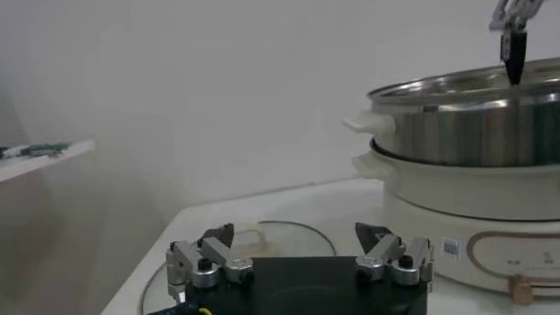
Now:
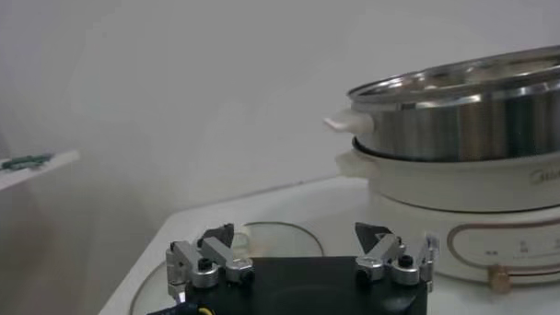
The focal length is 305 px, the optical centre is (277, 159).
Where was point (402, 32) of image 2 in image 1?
[423, 36]
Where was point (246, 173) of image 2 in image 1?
[258, 172]
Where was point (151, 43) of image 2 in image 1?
[170, 38]
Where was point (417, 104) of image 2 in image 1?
[440, 107]
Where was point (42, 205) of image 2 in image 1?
[57, 194]
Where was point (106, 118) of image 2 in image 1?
[123, 110]
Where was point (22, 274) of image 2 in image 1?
[34, 261]
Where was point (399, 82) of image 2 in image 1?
[419, 86]
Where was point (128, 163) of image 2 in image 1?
[142, 156]
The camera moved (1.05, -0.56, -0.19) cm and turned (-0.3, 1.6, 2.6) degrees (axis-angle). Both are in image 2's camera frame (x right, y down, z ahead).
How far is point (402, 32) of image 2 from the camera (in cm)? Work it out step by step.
In image 1: (423, 36)
Lens distortion: small
With the camera's turn undone = (423, 36) rotated by (0.3, -1.6, -2.6) degrees = (407, 29)
Parallax in x = 407 − 402 = 5 px, too small to triangulate
Depth ≈ 66.2 cm
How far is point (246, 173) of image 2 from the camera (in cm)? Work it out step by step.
In image 1: (258, 172)
Lens distortion: small
With the camera's turn undone = (258, 172) rotated by (0.3, -1.6, -2.6) degrees = (250, 171)
Parallax in x = 250 − 246 = 4 px, too small to triangulate
Depth ≈ 74.4 cm
